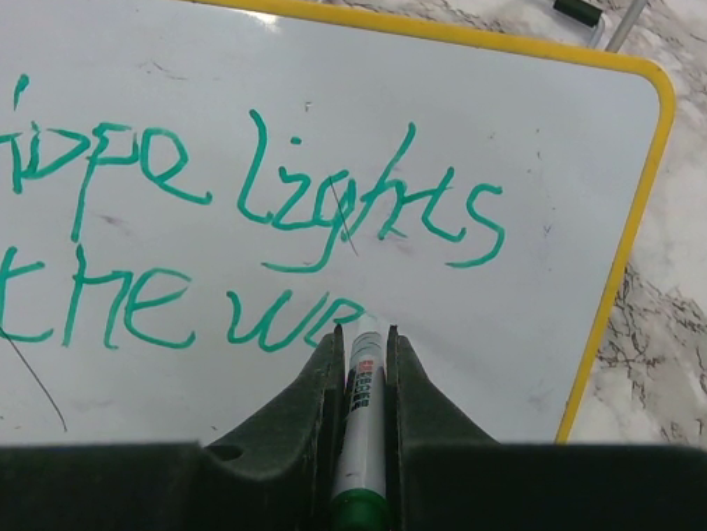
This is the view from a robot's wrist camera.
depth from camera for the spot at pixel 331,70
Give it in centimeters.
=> About 18.8cm
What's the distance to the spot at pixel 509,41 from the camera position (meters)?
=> About 0.188m
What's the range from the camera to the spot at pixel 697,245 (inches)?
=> About 11.3in
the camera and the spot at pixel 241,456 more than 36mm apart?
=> Yes
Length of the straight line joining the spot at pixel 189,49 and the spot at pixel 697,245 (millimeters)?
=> About 269mm
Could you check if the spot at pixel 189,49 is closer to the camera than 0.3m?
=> Yes
